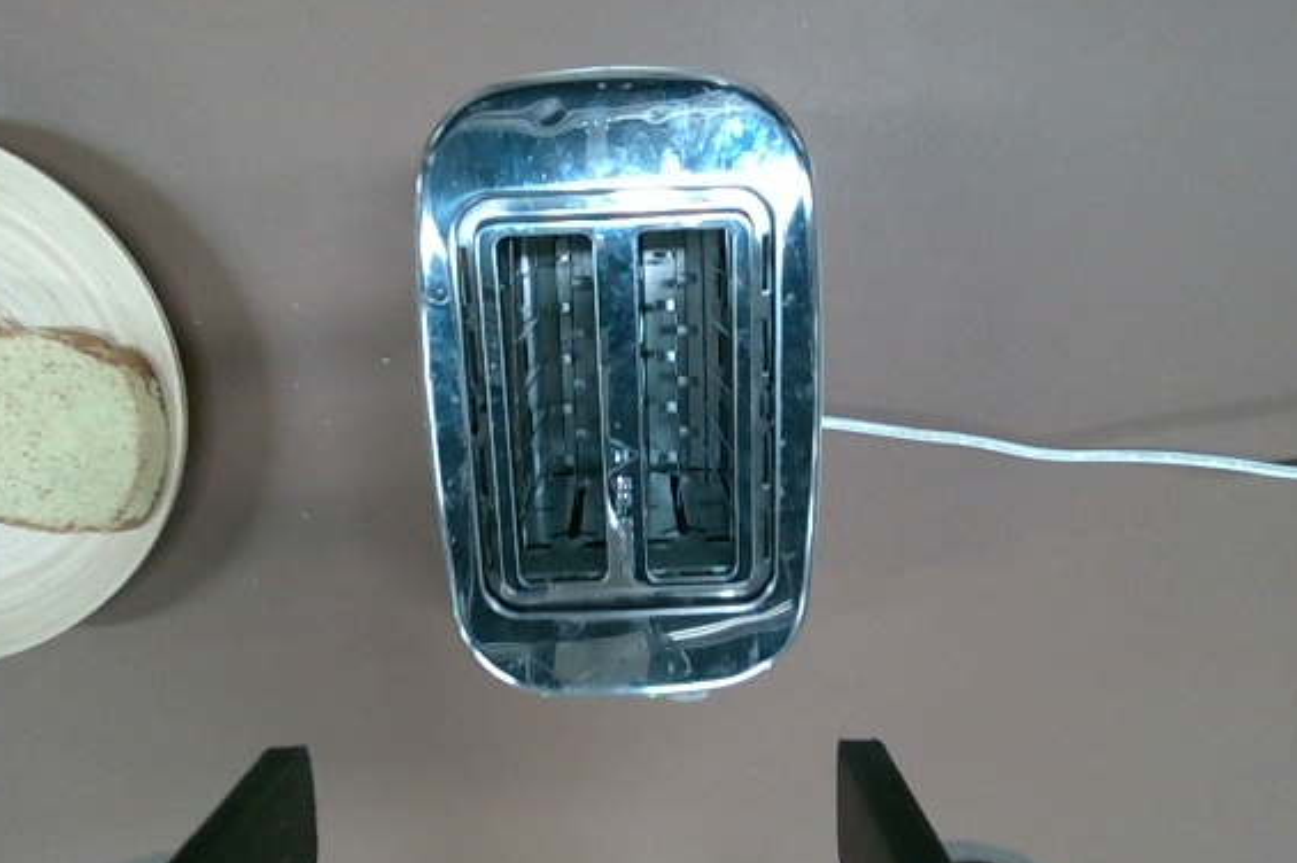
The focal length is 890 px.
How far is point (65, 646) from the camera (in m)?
0.563
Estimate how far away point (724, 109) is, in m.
0.315
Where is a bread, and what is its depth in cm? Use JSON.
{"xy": [33, 453], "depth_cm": 50.2}
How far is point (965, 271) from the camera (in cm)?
50.8
